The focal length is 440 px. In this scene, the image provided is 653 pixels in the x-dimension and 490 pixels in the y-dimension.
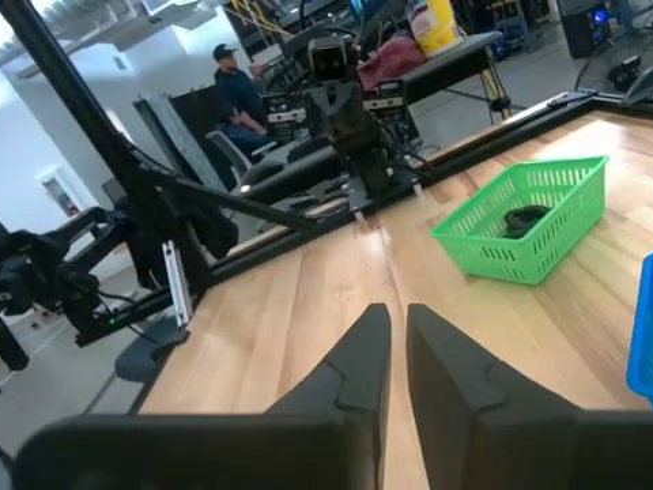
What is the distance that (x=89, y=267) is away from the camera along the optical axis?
0.86m

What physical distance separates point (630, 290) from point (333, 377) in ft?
1.12

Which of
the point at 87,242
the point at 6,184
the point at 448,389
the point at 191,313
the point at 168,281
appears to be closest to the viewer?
the point at 448,389

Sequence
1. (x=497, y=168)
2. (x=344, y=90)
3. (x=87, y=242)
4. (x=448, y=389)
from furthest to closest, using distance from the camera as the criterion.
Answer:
1. (x=87, y=242)
2. (x=497, y=168)
3. (x=344, y=90)
4. (x=448, y=389)

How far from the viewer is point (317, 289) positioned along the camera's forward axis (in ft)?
1.94

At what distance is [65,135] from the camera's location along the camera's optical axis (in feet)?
16.73

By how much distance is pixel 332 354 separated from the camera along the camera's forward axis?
75mm

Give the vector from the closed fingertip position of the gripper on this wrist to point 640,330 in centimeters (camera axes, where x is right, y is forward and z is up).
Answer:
(14.7, 11.0, -2.6)

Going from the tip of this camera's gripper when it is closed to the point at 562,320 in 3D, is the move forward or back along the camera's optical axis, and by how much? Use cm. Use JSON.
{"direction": "forward", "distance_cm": 21.8}

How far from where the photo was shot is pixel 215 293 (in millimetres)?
777

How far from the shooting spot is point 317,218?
0.78 meters

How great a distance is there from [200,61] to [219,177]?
1.37m

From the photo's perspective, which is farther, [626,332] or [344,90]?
[344,90]

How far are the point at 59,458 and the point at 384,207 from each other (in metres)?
0.72

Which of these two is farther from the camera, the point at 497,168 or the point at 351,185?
the point at 351,185

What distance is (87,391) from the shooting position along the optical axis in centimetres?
282.7

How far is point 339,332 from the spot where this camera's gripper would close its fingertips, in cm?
36.9

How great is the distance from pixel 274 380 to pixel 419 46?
93.6 cm

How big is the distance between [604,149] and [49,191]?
19.042ft

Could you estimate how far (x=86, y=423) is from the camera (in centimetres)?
3.6

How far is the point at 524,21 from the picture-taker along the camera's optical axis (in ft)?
18.75

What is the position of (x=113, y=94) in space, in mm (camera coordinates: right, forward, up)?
(-2455, 5256, 1744)

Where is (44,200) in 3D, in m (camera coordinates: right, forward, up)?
(-3.169, 5.154, 0.499)

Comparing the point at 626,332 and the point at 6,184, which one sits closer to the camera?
the point at 626,332

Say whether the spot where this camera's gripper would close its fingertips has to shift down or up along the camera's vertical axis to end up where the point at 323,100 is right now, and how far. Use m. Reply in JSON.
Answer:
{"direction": "up", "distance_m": 0.194}

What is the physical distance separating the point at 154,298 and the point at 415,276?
566 mm

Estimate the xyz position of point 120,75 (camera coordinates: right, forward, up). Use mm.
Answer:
(-2355, 5202, 1947)
